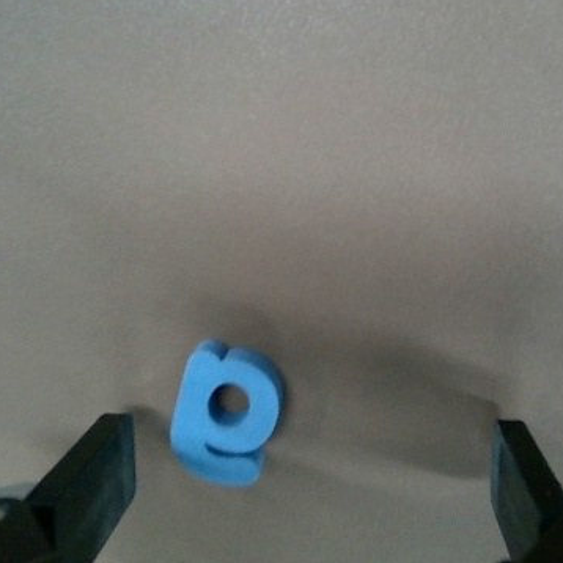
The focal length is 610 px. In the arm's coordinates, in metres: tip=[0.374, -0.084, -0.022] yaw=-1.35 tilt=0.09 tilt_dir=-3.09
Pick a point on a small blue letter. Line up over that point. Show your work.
Small blue letter: pixel (219, 442)
Where the gripper would land: (314, 447)
Offset right in the image ≈ -0.021 m
Offset up in the image ≈ 0.013 m
Image right, in the arm's axes = (cos(yaw), sin(yaw)) = (cos(-1.35), sin(-1.35)) = (0.219, -0.976)
Image up, in the arm's axes = (-sin(yaw), cos(yaw)) = (0.976, 0.219)
Move = offset right × image right + offset up × image up = -0.021 × (0.219, -0.976) + 0.013 × (0.976, 0.219) = (0.008, 0.023) m
Target = tip + move = (0.374, -0.084) + (0.008, 0.023) = (0.382, -0.061) m
Length of the move = √(0.008² + 0.023²) = 0.024 m
Already lined up (within 0.02 m)? 0.024 ≥ 0.02, so no
